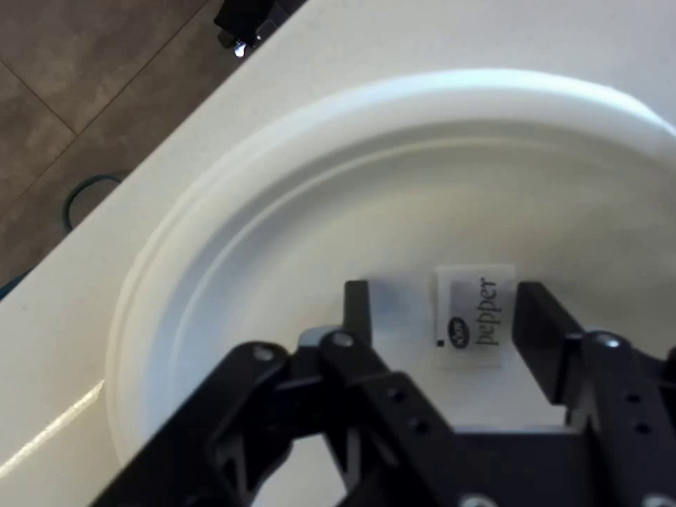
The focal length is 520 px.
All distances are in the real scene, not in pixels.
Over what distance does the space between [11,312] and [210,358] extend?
0.068 m

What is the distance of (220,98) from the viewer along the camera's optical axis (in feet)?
0.497

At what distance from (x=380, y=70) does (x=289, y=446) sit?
0.103 metres

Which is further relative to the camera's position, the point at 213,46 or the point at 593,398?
the point at 213,46

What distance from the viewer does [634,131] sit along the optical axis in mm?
140

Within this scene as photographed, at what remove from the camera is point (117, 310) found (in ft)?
0.563

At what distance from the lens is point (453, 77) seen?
0.471ft

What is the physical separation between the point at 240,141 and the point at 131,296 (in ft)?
0.205

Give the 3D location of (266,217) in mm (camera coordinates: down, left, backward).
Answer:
(-11, 22, -159)

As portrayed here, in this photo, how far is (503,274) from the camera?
6.54 inches

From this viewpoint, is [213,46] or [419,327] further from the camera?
[213,46]

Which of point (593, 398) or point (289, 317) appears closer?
point (593, 398)

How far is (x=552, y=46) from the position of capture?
5.67 inches

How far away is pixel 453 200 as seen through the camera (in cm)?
16.0

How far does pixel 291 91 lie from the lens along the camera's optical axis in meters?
0.150

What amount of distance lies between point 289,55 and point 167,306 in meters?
0.086

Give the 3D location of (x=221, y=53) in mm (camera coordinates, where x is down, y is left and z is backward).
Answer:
(-388, 226, -1010)

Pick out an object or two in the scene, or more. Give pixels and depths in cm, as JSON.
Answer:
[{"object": "white sachet", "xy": [474, 317], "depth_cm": 17.2}, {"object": "large white plate", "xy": [562, 204], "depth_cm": 15.6}]
